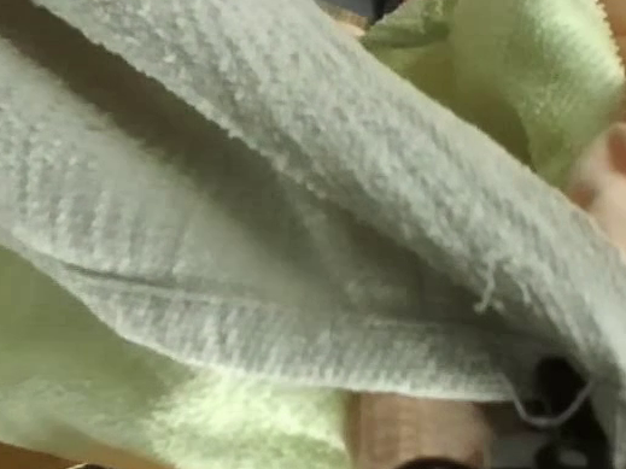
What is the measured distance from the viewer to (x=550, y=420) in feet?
0.443

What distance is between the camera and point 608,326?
0.130m

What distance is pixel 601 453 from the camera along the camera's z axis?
123 mm

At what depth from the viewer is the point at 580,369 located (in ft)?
0.439

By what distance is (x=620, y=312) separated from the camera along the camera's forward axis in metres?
0.130

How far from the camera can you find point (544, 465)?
121mm

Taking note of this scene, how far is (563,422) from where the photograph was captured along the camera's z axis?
0.132 m
